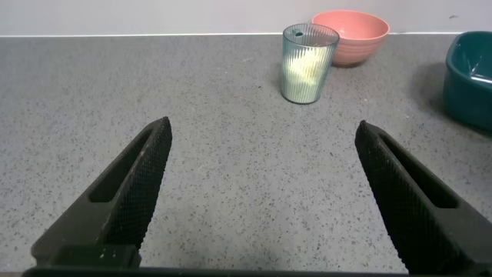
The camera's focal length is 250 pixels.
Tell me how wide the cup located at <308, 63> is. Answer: Around 0.073 meters, I'd say.
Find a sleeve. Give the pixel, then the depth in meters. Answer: I can't answer that: there isn't a sleeve in the photo.
